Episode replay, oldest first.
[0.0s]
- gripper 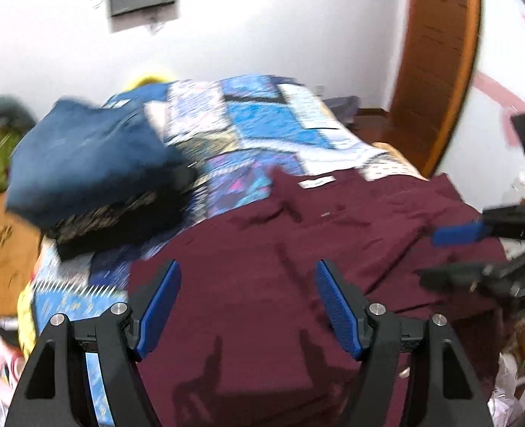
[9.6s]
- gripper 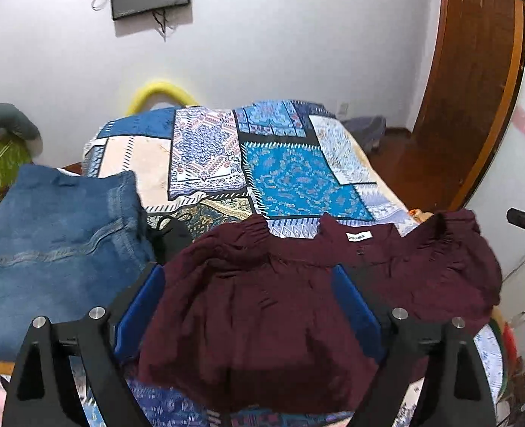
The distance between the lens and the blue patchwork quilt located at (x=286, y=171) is 52 cm.
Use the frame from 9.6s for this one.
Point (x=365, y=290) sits 8 cm from the camera.
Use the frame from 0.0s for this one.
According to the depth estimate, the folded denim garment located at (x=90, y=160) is 20 cm from the camera.
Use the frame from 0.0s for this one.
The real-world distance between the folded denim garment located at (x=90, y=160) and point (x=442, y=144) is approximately 147 cm.
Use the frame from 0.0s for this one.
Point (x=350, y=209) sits 34 cm from the camera.
